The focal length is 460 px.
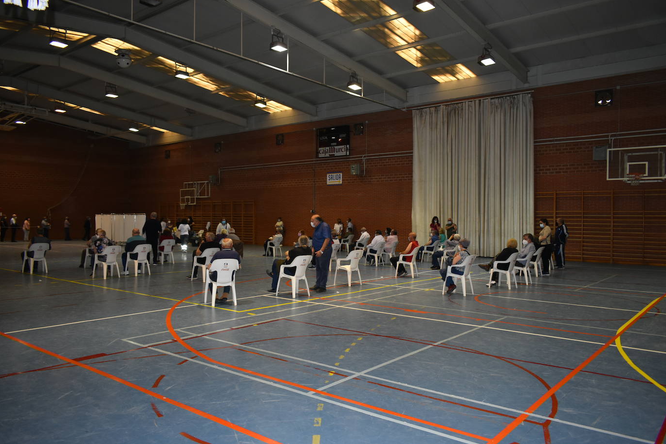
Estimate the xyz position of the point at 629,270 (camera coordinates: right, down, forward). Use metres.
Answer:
(8.24, 1.35, 12.80)

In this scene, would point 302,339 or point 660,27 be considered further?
point 660,27

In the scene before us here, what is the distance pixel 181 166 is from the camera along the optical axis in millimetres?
27275

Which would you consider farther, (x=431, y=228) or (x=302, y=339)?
(x=431, y=228)

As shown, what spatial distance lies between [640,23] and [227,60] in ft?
41.6

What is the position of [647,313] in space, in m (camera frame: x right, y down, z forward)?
(4.82, 1.40, 7.05)

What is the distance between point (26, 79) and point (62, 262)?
10.5 meters

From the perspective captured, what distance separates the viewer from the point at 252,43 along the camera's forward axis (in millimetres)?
14995

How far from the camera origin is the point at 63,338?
5414 millimetres

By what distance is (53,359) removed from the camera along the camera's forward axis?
4605 mm

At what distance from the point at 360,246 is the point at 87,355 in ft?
41.5

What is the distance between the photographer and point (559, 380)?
4096mm

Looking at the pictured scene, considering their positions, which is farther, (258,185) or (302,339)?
(258,185)

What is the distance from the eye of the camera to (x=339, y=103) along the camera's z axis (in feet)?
66.6

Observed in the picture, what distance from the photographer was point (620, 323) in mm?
6390

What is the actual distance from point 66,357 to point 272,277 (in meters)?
4.35

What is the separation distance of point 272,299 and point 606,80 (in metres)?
12.9

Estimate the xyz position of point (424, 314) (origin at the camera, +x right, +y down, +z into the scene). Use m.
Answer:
(1.39, 1.39, 6.96)

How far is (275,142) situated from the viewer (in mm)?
22925

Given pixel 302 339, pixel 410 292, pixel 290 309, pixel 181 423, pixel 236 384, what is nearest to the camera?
pixel 181 423

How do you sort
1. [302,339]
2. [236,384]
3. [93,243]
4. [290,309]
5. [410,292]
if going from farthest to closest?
1. [93,243]
2. [410,292]
3. [290,309]
4. [302,339]
5. [236,384]

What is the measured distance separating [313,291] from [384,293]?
1388 mm

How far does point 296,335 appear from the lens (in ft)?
18.5
